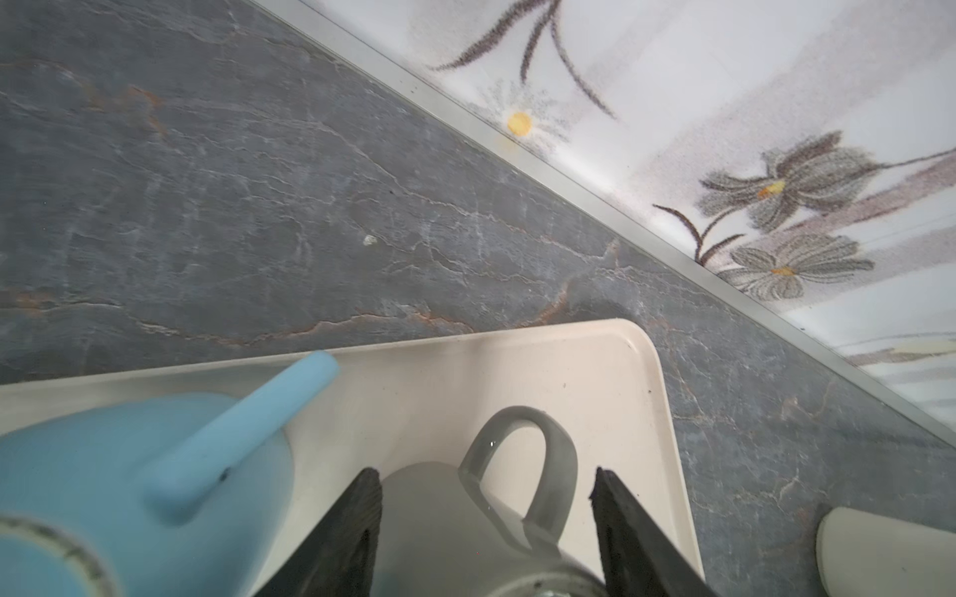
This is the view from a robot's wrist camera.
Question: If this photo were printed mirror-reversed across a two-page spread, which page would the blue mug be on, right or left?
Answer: right

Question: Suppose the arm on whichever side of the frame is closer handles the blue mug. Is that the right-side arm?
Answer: no

